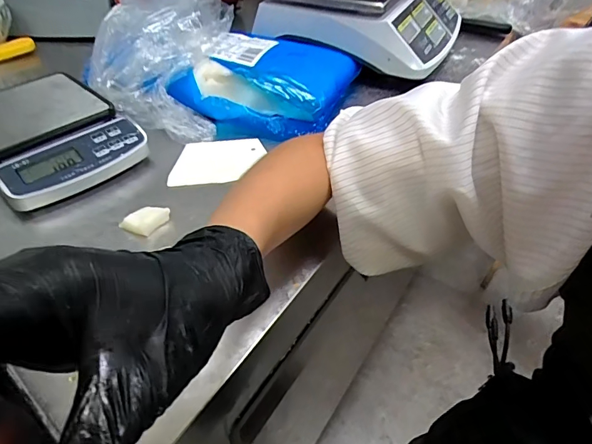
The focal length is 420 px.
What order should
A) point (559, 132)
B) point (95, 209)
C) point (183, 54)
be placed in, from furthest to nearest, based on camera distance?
point (183, 54) > point (95, 209) > point (559, 132)

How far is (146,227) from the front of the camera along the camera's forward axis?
41.4 cm

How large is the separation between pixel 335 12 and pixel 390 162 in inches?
14.85

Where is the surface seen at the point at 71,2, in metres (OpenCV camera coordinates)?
(-0.391, -0.383, 0.734)

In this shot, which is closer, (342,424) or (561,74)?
(561,74)

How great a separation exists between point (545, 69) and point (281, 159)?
0.187m

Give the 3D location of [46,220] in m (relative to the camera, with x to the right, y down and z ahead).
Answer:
(-0.255, -0.002, 0.430)

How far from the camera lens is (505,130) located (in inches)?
10.59

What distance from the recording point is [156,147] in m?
0.525

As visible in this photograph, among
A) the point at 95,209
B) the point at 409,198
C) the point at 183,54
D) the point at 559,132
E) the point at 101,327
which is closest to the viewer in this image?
the point at 101,327

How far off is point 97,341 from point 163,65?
463mm

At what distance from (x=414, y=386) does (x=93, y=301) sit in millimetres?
1088

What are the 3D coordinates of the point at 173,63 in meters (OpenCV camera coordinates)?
(-0.155, -0.200, 0.532)

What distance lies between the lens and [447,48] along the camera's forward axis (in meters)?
0.669

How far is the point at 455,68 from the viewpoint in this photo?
679mm

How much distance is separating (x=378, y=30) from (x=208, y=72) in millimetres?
250

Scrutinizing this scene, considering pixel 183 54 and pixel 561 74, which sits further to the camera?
pixel 183 54

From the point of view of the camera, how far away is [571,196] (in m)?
0.250

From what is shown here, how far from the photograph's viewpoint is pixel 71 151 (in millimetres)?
464

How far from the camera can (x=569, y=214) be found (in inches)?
9.93

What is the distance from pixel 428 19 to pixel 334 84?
0.225m

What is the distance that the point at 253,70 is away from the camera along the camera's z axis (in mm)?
558

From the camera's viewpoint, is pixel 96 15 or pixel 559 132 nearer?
pixel 559 132
